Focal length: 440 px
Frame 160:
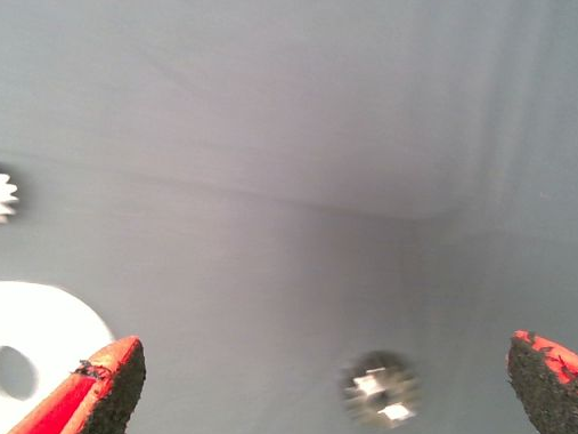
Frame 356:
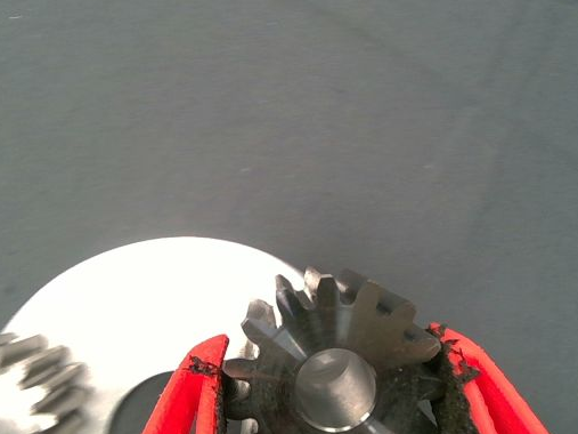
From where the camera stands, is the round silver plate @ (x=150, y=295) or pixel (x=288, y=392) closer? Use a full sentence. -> From the camera's viewpoint, the closer of the round silver plate @ (x=150, y=295) and pixel (x=288, y=392) is pixel (x=288, y=392).
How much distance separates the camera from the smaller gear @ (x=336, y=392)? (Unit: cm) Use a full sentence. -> Measured from the camera, the smaller gear @ (x=336, y=392) is 7.9 cm away.
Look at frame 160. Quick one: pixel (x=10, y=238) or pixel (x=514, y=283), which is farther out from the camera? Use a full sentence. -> Of pixel (x=514, y=283) and pixel (x=10, y=238), the more remote from the camera is pixel (x=514, y=283).
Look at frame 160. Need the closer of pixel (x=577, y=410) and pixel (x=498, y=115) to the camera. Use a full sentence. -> Of pixel (x=498, y=115) and pixel (x=577, y=410), the one nearer the lens is pixel (x=577, y=410).
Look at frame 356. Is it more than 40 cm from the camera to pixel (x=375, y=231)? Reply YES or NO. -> NO.
